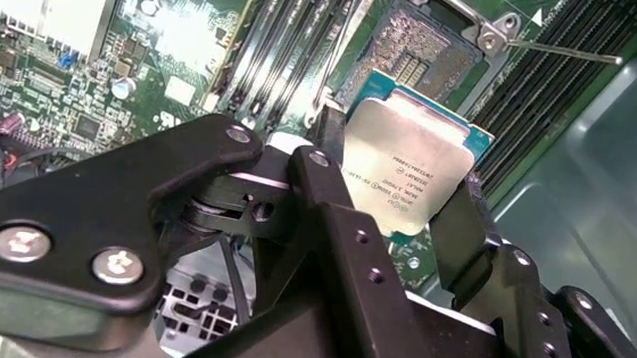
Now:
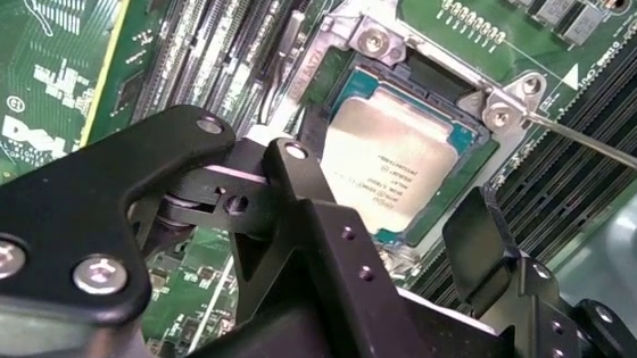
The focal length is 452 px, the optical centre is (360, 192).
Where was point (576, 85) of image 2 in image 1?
[540, 23]
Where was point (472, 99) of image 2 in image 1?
[471, 30]
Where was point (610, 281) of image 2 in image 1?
[566, 165]
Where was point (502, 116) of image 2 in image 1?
[490, 41]
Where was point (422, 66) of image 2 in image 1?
[439, 6]
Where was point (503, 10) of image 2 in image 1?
out of view
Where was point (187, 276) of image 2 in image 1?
hidden
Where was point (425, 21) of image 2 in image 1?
out of view
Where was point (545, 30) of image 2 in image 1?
out of view
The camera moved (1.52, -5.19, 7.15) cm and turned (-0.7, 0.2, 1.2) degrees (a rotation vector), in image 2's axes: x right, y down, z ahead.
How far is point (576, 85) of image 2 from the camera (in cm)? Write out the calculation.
Match in image 1: (540, 23)
Lens distortion: small
Corrected for the turn = (540, 23) rotated by (0.7, -0.2, -1.2) degrees = (535, 13)
Shift in y = 13 − 85 = -72 px
Pixels from centre = 13 − 192 = -179 px
Depth = (focal length × move down − pixels from centre × move ahead) ÷ shift = (452 × (-5.19) − (-179) × 7.15) ÷ (-72) = (-2345.88 − (-1279.85)) ÷ (-72) = -1066.03 ÷ (-72) = 14.8 cm
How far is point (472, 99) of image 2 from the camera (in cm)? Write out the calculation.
Match in image 1: (471, 30)
Lens distortion: small
Corrected for the turn = (471, 30) rotated by (0.7, -0.2, -1.2) degrees = (466, 22)
Shift in y = 22 − 99 = -77 px
Pixels from centre = 22 − 192 = -170 px
Depth = (focal length × move down − pixels from centre × move ahead) ÷ shift = (452 × (-5.19) − (-170) × 7.15) ÷ (-77) = (-2345.88 − (-1215.5)) ÷ (-77) = -1130.38 ÷ (-77) = 14.7 cm
